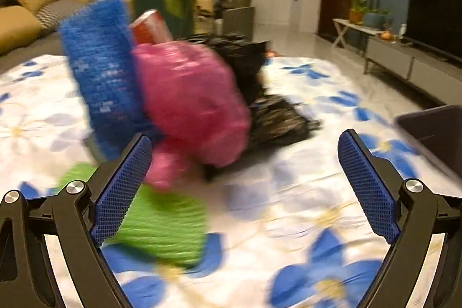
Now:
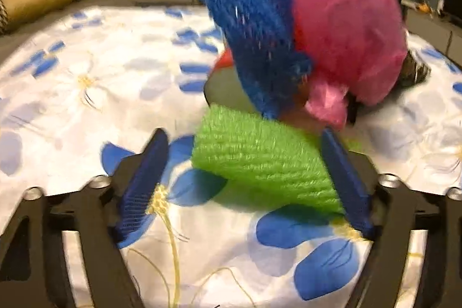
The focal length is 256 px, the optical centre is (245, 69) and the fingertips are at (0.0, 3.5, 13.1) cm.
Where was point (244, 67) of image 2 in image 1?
[102, 135]
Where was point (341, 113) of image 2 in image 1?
[170, 177]
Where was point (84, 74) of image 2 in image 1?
[16, 126]
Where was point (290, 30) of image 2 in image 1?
[139, 103]
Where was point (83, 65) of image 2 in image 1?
[16, 118]
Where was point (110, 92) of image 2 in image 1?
[32, 142]
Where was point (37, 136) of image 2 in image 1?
out of view
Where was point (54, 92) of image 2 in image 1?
out of view
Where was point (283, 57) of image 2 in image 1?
[133, 126]
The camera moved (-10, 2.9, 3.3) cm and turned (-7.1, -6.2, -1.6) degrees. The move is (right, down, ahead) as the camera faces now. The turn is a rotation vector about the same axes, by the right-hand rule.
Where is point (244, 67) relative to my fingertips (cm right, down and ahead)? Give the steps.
Match in image 1: (102, 135)
Lens distortion: too large to triangulate
Depth: about 16.7 cm
Right of the camera = (x - centre x) * depth / focal length = (244 - 245) * 16.7 / 256 = -0.1 cm
Down from the camera = (y - centre y) * depth / focal length = (67 - 69) * 16.7 / 256 = -0.1 cm
Offset = (right, down, depth) - fingertips = (-0.1, -0.1, 16.7) - (0.0, 3.5, 13.1) = (-0.1, -3.6, 3.6) cm
If I closed now, would that point be between the fingertips? no
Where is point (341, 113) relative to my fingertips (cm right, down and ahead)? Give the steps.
Match in image 1: (170, 177)
Lens distortion: too large to triangulate
Depth: about 14.7 cm
Right of the camera: about 5.9 cm
Down from the camera: about 2.7 cm
Offset = (right, down, depth) - fingertips = (5.9, 2.7, 14.7) - (0.0, 3.5, 13.1) = (5.9, -0.8, 1.6) cm
If I closed now, would that point be between the fingertips? no
